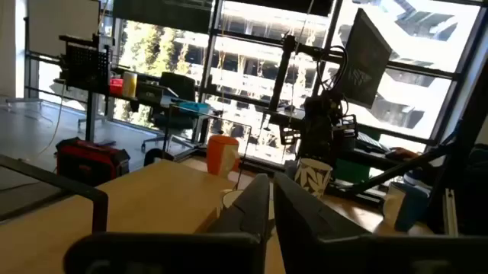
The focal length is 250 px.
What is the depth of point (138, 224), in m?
0.34
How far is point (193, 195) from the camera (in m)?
0.46
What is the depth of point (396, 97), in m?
3.20
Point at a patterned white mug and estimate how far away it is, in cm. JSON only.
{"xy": [313, 176], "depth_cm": 60.0}
